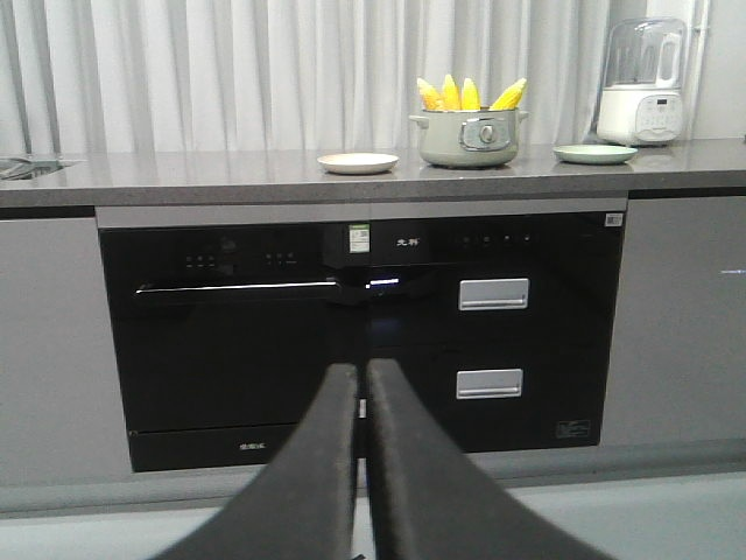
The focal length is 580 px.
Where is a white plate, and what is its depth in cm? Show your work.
Location: (358, 163)
Opposite edges: (319, 163), (396, 163)
Size in pixels = 396 - 319 = 77 px
True size ≈ 17.7 cm
Depth = focal length × true size / size in pixels = 580 × 17.7 / 77 = 133.3 cm
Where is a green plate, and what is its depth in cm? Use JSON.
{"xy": [595, 153], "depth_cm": 138.4}
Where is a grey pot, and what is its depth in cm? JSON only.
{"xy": [466, 142], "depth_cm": 131.6}
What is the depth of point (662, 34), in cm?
165.2
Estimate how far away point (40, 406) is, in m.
1.319
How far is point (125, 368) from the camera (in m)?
1.303
